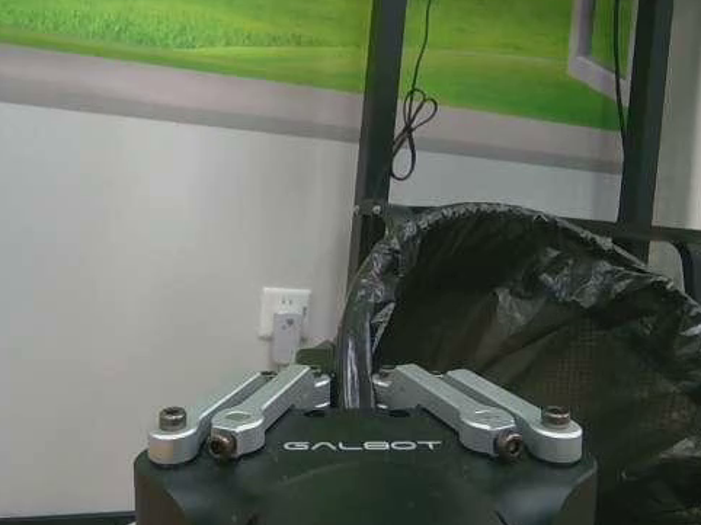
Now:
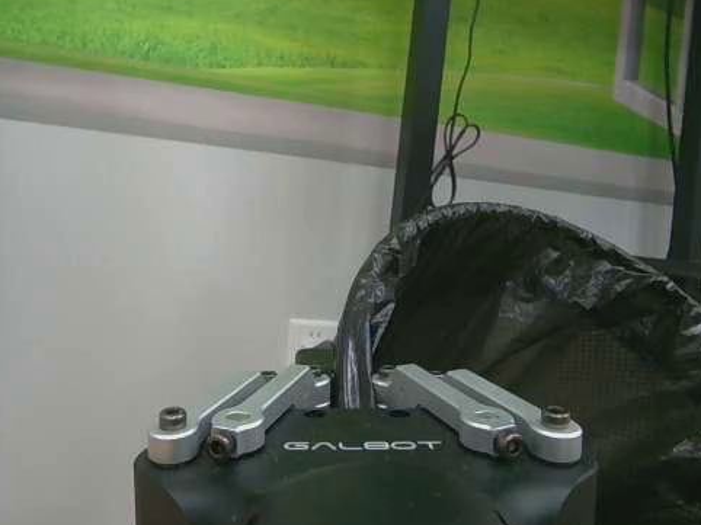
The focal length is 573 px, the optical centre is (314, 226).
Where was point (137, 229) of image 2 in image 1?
[113, 204]
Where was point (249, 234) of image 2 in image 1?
[222, 208]
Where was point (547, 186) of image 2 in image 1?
[505, 158]
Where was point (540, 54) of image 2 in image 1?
[497, 31]
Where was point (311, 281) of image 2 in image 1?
[282, 251]
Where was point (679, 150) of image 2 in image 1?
[628, 122]
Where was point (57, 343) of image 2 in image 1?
[40, 316]
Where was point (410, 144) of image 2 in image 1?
[372, 119]
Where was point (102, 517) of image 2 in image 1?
[89, 477]
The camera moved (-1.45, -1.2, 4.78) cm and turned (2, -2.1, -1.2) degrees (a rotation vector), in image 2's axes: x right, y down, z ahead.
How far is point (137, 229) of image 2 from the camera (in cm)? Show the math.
Match in image 1: (113, 204)
Lens distortion: small
With the camera's turn undone = (113, 204) rotated by (-2, 2.1, 1.2) degrees = (137, 220)
Disparity in y = 220 - 229 = -9 px, too small to triangulate
Estimated depth: about 85.0 cm
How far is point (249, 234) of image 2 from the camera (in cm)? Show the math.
Match in image 1: (222, 208)
Lens distortion: small
With the camera's turn undone = (222, 208) rotated by (-2, 2.1, 1.2) degrees = (244, 226)
Disparity in y = 226 - 234 = -8 px, too small to triangulate
Estimated depth: about 88.8 cm
